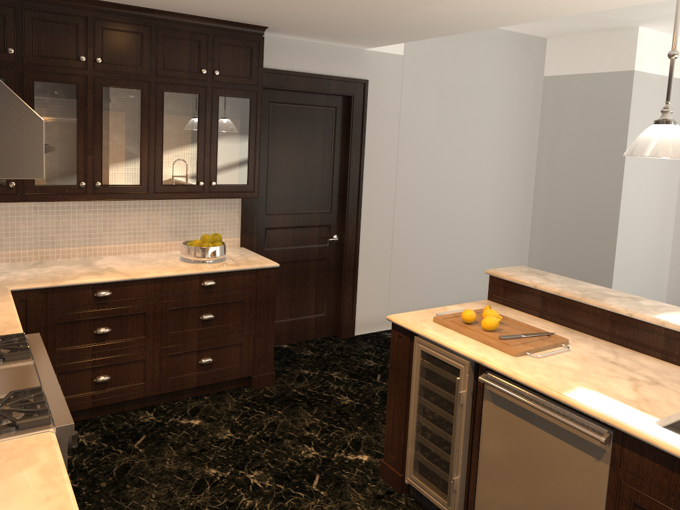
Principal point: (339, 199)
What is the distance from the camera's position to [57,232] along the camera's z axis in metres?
3.94

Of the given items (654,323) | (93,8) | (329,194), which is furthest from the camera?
(329,194)

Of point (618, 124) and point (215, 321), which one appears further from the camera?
point (618, 124)

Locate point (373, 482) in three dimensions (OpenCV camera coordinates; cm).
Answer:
(18, 152, 314)

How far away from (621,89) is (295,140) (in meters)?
3.24

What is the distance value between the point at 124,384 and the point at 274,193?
6.21 feet

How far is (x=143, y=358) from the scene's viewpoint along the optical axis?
3.75 metres

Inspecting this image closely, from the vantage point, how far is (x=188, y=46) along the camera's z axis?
13.1 ft

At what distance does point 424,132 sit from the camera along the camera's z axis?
559cm

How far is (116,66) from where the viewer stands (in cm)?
374

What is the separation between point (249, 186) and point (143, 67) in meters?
1.11

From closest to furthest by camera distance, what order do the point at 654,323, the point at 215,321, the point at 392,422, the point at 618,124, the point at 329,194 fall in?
the point at 654,323
the point at 392,422
the point at 215,321
the point at 329,194
the point at 618,124

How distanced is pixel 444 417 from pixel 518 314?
0.78 meters

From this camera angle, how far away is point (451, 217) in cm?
592

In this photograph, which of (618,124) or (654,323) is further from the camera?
(618,124)

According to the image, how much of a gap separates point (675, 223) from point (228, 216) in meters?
4.79

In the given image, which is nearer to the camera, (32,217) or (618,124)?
(32,217)

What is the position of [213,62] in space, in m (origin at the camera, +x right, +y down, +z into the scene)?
(-0.88, -0.96, 4.08)

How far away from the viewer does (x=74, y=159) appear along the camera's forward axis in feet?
12.0

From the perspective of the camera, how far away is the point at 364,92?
5145mm

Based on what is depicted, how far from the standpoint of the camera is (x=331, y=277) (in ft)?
17.4

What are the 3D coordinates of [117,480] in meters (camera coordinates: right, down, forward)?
(-1.16, 1.46, 3.04)

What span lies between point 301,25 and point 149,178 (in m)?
1.50
